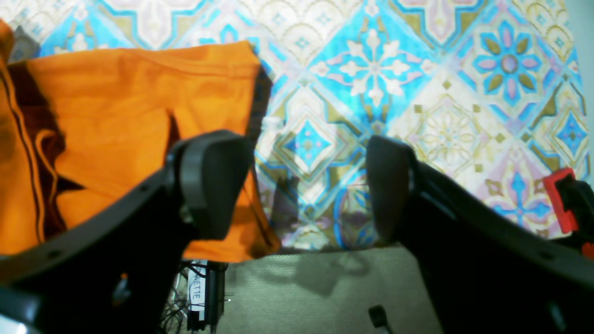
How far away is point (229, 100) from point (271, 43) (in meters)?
0.078

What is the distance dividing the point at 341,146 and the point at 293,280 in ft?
3.212

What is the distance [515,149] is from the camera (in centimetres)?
22.9

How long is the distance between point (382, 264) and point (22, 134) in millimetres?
1151

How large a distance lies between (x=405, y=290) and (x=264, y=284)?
59.1cm

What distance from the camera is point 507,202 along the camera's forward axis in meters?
0.227

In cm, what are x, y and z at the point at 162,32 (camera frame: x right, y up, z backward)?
(-11.4, 11.5, -21.5)

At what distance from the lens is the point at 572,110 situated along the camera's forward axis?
0.234 meters

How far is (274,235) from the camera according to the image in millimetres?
212

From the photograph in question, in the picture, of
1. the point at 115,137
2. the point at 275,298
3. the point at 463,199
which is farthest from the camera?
the point at 275,298

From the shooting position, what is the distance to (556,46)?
234 millimetres

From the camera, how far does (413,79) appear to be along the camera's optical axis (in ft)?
0.739

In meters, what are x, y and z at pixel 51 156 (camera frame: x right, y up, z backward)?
(-0.185, 0.009, -0.189)

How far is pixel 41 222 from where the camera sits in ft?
0.592

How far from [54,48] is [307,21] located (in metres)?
0.215

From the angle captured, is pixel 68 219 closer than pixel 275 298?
Yes

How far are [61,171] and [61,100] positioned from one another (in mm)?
54

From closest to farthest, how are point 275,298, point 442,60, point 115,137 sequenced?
point 115,137 < point 442,60 < point 275,298

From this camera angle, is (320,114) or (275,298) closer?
(320,114)

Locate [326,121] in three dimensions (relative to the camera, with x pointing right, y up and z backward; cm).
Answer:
(2.5, 4.1, -22.0)

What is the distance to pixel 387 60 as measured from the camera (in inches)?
8.83

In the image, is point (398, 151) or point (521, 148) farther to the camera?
point (521, 148)

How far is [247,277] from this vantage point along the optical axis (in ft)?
3.411
